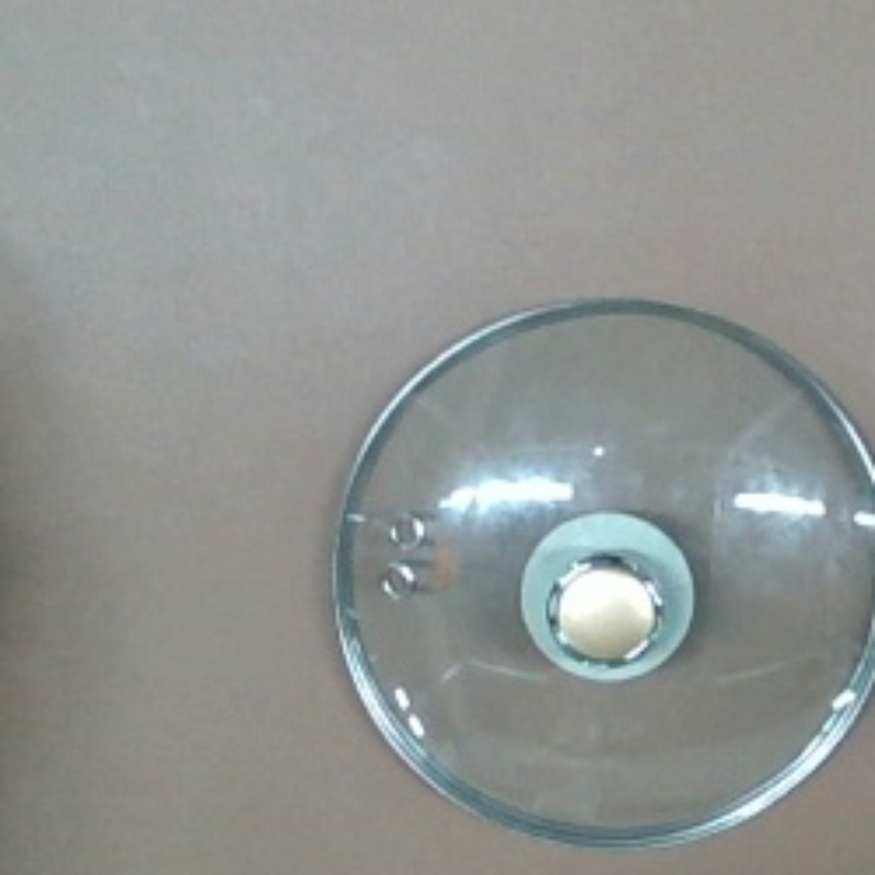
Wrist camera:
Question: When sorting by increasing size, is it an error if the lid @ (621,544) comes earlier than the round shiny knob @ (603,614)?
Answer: yes

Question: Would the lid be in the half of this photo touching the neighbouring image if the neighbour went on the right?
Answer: yes

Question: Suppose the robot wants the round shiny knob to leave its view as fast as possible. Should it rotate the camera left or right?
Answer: left

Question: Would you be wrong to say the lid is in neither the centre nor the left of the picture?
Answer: no

